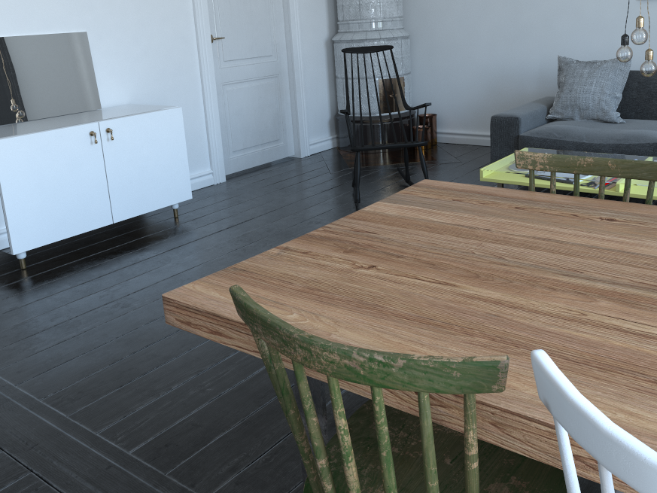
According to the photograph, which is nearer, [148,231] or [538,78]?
[148,231]

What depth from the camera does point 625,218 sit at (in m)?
1.58

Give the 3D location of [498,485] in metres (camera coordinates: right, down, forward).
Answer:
(0.29, 0.40, 1.17)

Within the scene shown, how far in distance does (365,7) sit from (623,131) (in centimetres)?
251

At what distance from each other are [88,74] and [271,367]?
3699 mm

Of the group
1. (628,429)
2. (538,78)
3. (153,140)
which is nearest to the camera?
(628,429)

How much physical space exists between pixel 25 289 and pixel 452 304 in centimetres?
280

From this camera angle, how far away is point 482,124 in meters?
5.92

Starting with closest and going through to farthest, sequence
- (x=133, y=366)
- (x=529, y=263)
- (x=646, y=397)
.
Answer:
(x=646, y=397), (x=529, y=263), (x=133, y=366)

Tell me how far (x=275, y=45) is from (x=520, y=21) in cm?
210

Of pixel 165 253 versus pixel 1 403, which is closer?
pixel 1 403

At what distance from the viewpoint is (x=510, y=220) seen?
164 cm

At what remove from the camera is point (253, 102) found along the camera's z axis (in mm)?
5512

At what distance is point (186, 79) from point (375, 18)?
1.83m

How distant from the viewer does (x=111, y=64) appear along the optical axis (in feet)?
14.3

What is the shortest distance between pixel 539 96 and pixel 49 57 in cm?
383

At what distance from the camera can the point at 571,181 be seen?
128 inches

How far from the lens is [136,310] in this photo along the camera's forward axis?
3.06m

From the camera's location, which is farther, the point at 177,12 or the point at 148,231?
the point at 177,12

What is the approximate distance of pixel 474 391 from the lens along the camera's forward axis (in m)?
0.83

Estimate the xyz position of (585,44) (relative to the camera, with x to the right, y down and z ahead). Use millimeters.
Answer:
(2060, -1611, 5135)

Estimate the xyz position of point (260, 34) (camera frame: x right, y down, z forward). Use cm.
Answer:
(-57, -179, 544)

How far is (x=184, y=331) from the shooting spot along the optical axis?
282cm
